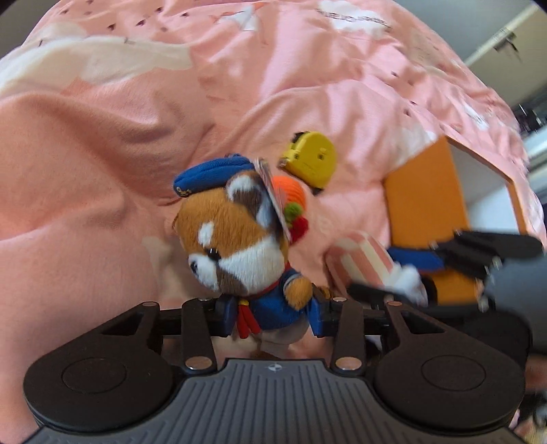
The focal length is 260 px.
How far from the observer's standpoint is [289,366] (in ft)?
0.198

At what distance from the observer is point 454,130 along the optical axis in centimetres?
40.4

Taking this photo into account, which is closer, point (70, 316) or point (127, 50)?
point (70, 316)

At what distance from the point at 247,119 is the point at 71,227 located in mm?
172

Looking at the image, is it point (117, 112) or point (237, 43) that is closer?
point (117, 112)

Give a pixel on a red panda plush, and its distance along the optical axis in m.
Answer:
(236, 236), 0.101 m

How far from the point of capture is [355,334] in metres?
0.076

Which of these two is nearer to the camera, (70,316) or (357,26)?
(70,316)

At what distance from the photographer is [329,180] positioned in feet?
0.789

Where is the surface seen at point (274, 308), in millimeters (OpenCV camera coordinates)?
(0, 36, 118)

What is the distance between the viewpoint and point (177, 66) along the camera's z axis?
0.164 metres

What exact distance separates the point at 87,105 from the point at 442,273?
11.63 inches

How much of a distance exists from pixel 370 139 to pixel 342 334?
0.251 metres

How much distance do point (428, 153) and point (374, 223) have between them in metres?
0.097

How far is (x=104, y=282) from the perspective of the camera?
8.7 cm

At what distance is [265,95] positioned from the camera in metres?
0.233

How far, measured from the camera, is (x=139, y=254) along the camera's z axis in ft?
0.403

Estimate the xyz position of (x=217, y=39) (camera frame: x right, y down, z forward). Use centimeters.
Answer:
(-6.6, -22.2, 23.1)

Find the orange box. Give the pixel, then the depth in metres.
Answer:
(424, 202), 0.227 metres
